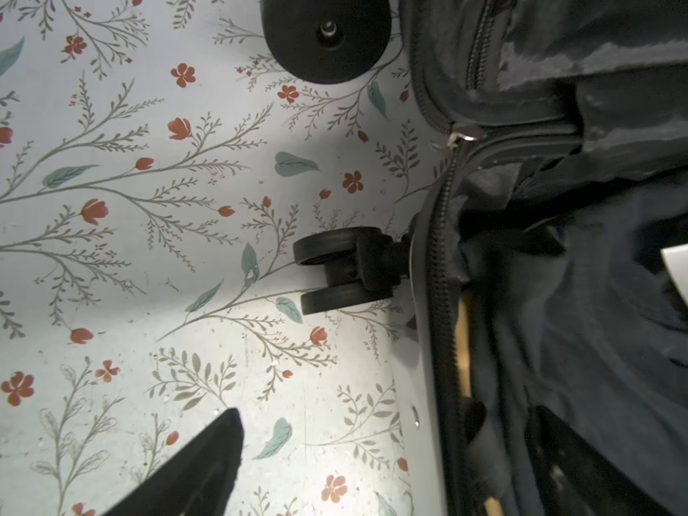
(1) With the least rotation, the arm should get the black garment near [588, 339] off the edge of the image. Should the camera yaw left or right?
Solution: Left.
(2) To push the black garment near [588, 339] off the nearer of the photo's left and right edges, which side of it do I poke, right or left?
Solution: Left.
